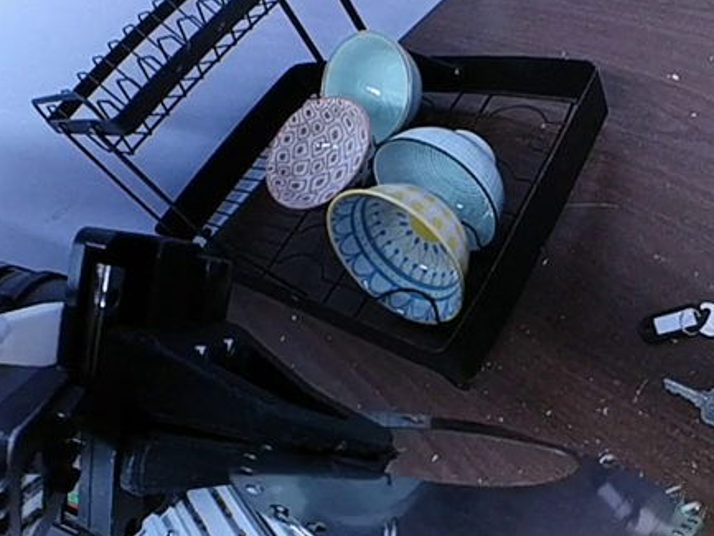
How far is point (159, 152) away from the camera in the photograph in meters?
0.633

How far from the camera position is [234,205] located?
65.6 cm

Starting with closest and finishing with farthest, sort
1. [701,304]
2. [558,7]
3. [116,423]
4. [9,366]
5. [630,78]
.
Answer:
[9,366]
[116,423]
[701,304]
[630,78]
[558,7]

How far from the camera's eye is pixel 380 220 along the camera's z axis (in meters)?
0.444

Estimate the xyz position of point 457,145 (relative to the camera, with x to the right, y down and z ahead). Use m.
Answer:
(0.070, -0.086, 0.383)

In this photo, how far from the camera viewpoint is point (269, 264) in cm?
55.9

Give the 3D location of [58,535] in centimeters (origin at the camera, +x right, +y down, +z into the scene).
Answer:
(-34.4, 29.7, 52.6)

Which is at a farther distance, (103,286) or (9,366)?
(103,286)

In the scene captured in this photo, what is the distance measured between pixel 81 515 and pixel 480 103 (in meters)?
0.498

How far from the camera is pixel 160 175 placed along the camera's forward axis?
0.646m

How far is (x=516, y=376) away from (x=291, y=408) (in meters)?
0.267

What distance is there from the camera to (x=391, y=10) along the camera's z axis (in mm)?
730

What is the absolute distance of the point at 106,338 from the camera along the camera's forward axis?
14.9cm

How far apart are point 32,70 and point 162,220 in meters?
0.225

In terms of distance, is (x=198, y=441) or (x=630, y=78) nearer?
(x=198, y=441)

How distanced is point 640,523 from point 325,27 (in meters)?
0.686

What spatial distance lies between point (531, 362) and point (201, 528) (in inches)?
12.51

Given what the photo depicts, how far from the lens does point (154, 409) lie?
14.7 centimetres

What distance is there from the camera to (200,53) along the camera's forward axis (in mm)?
371

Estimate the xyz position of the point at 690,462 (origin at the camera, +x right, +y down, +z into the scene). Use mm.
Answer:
(210, 121, 295)

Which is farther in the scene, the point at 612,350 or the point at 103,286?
the point at 612,350

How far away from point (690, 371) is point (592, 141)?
0.206 meters

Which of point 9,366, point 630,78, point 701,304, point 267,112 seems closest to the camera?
point 9,366
